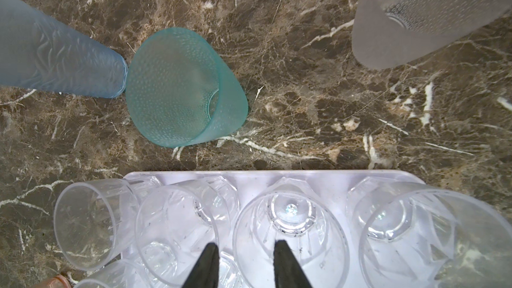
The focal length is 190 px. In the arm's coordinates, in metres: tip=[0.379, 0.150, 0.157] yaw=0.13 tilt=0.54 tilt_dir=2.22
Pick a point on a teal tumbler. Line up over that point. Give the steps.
Teal tumbler: pixel (199, 106)
Going straight down, the gripper lands at: (279, 185)
Error right in the picture ≈ -0.093 m
Error up in the picture ≈ 0.091 m
Picture right, in the arm's axes = (cos(yaw), sin(yaw)) = (cos(0.13), sin(0.13)) = (0.992, 0.130)
Picture up, in the arm's axes = (-sin(yaw), cos(yaw)) = (-0.130, 0.992)
Move = error right * picture right + error up * picture up = -0.093 * (0.992, 0.130) + 0.091 * (-0.130, 0.992) = (-0.104, 0.078) m
New position = tip + move = (0.379, 0.150) + (-0.104, 0.078) = (0.275, 0.228) m
Distance to move = sqrt((-0.104)^2 + 0.078^2) = 0.130 m
Lined up before moving (within 0.02 m)? 0.130 >= 0.02, so no
